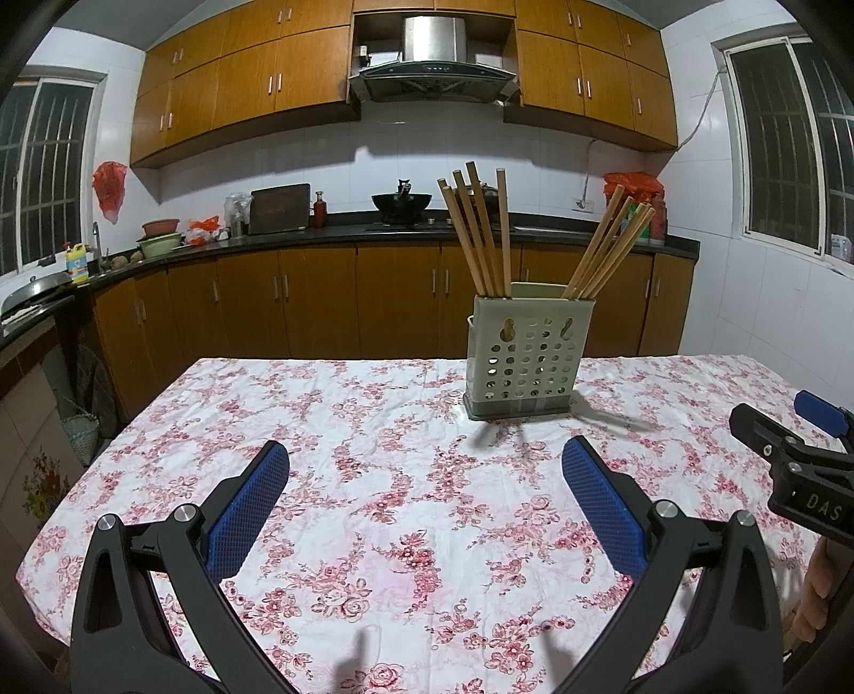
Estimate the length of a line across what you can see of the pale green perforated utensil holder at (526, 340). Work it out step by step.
Actual size ≈ 15.8 cm
Edges: (525, 415), (533, 283)
Size in pixels = sqrt((533 - 525)^2 + (415 - 283)^2) = 132 px
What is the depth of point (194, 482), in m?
0.246
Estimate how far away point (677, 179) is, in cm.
147.8
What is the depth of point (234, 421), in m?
0.348
